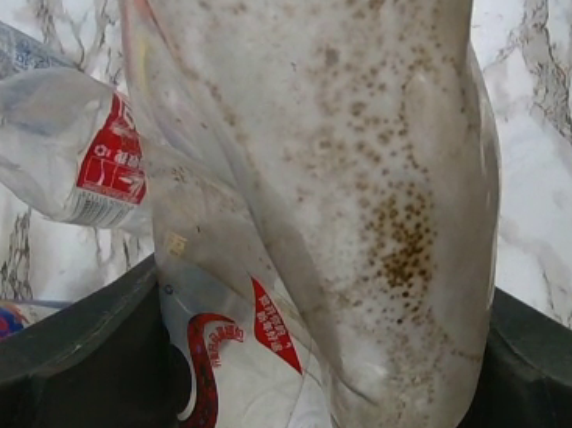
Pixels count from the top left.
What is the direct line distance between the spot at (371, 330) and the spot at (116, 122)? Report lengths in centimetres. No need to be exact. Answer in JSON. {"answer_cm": 21}
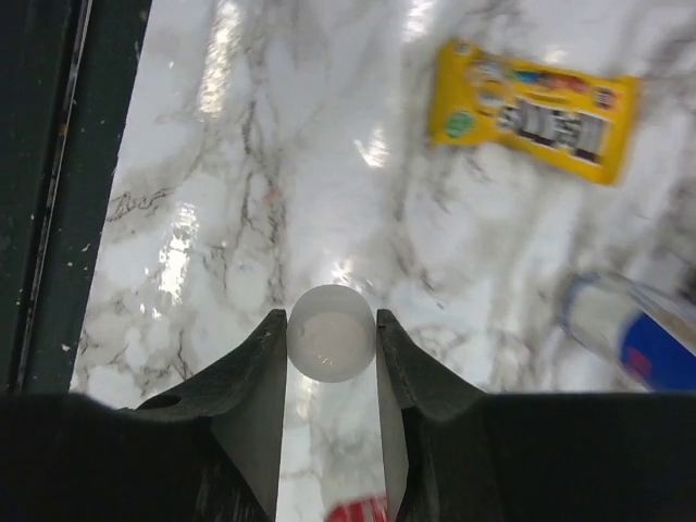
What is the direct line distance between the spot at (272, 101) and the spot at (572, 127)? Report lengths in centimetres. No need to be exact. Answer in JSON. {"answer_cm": 17}
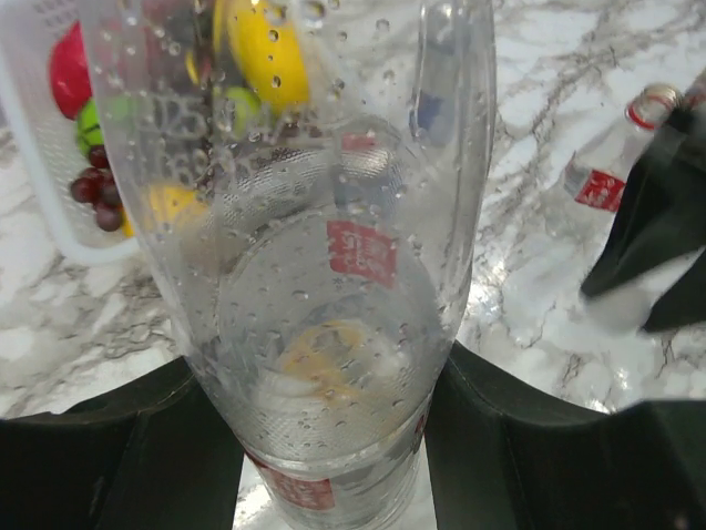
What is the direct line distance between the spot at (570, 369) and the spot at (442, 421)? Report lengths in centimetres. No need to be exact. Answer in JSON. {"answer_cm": 31}
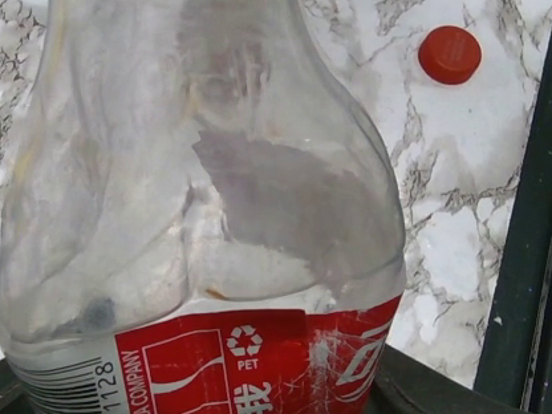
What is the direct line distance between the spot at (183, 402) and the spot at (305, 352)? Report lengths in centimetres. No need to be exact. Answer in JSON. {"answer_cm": 2}
